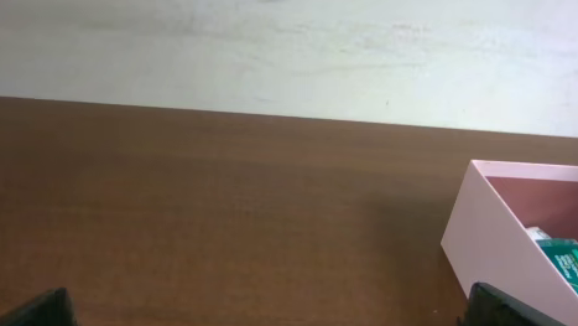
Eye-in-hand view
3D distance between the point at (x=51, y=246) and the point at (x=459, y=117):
56.6 centimetres.
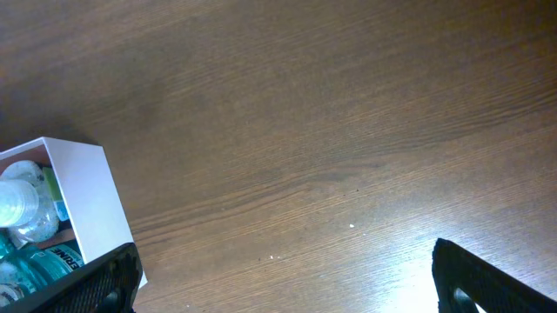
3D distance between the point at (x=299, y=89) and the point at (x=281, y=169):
10.8 centimetres.
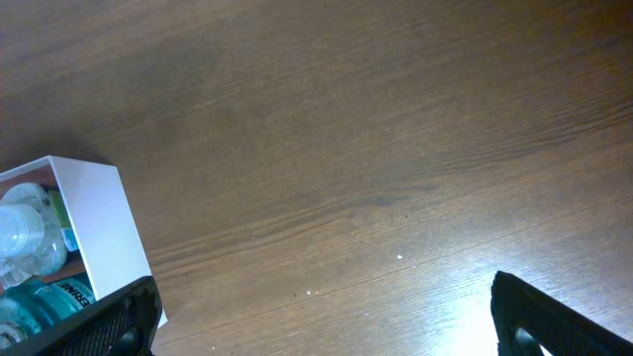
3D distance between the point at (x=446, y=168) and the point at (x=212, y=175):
26.7 centimetres.
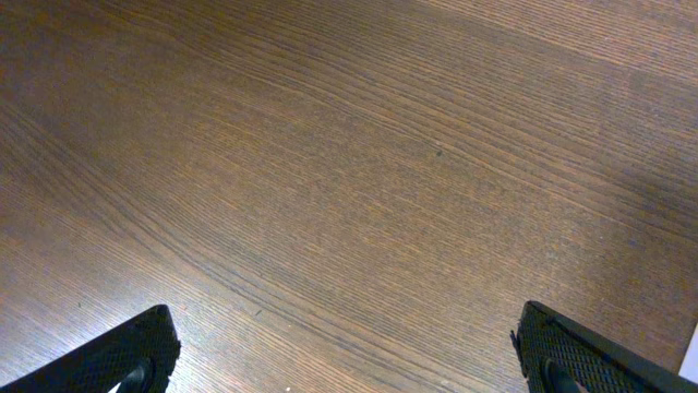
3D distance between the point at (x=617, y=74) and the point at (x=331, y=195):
22.2 centimetres.
